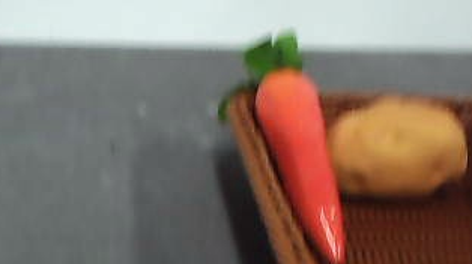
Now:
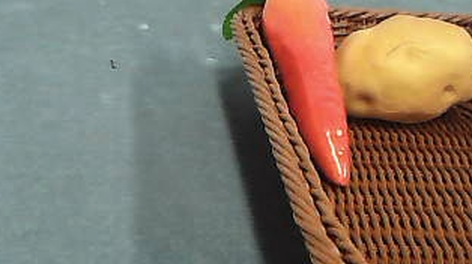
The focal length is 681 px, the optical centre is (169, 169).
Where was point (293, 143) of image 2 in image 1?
[288, 225]
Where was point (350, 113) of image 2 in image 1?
[343, 192]
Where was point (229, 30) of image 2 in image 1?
[224, 116]
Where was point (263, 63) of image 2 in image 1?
[258, 147]
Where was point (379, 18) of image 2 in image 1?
[368, 101]
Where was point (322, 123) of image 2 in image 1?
[315, 206]
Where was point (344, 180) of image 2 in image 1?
[338, 261]
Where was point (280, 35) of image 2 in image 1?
[273, 121]
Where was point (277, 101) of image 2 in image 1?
[271, 184]
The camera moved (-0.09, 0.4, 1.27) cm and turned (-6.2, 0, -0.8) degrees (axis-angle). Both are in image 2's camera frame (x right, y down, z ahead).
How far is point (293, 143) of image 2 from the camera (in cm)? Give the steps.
In image 1: (288, 225)
Lens distortion: small
Without the rotation = (288, 225) rotated by (6.2, 0, 0.8) degrees = (287, 153)
Shift in y = 153 - 143 = 10 px
Pixels from centre = 153 - 169 = -16 px
Depth = (focal length * move down - pixels from centre * move ahead) / shift = (681 * 0.4 - (-16) * 1.27) / 10 = (272.4 - (-20.32)) / 10 = 292.72 / 10 = 29.3 cm
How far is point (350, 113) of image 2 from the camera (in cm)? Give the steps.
In image 1: (343, 192)
Lens distortion: small
Without the rotation = (343, 192) rotated by (6.2, 0, 0.8) degrees = (344, 121)
Shift in y = 121 - 113 = 8 px, too small to triangulate
Estimated depth: about 42.4 cm
